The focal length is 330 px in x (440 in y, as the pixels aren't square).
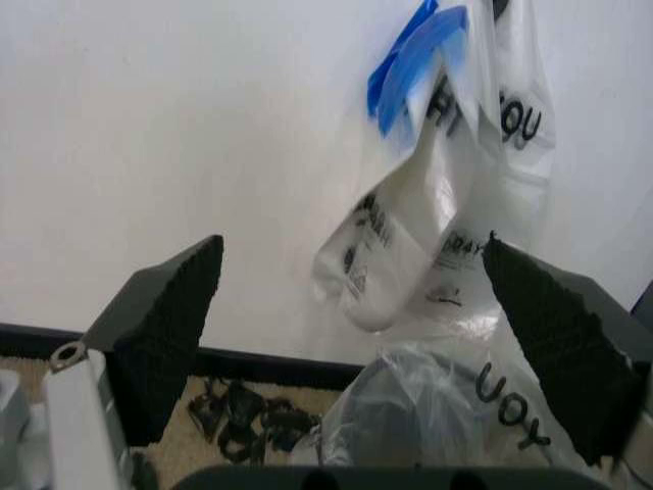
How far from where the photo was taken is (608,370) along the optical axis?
77mm

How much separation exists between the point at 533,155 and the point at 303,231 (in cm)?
31.6

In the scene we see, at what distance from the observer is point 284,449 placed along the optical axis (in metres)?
0.544

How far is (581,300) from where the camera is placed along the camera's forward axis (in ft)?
0.284

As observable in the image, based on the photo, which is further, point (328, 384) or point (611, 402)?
point (328, 384)

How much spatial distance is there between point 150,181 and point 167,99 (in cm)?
8.8

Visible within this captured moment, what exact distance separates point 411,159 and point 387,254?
9.7cm

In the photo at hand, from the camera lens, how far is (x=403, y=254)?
1.378ft

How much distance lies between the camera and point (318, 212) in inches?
18.98

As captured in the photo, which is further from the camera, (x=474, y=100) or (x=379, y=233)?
(x=379, y=233)

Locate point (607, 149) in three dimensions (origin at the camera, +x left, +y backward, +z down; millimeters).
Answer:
(-425, -491, -109)

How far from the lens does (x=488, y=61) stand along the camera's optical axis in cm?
33.5

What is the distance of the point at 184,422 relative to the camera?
0.531m

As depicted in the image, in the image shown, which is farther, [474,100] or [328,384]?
[328,384]

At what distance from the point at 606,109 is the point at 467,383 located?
0.383 meters

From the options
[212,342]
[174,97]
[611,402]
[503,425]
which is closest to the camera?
[611,402]

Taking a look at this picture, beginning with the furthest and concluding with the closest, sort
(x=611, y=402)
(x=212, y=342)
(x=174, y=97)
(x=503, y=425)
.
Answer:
(x=212, y=342) > (x=174, y=97) > (x=503, y=425) > (x=611, y=402)

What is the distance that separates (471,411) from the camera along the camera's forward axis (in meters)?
0.315

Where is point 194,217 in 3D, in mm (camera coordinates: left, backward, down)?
(182, -463, -30)

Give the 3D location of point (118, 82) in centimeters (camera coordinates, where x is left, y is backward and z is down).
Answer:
(23.9, -38.2, -14.3)

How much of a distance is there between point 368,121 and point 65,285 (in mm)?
475

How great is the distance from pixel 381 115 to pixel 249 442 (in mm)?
430

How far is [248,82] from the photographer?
39.8 centimetres
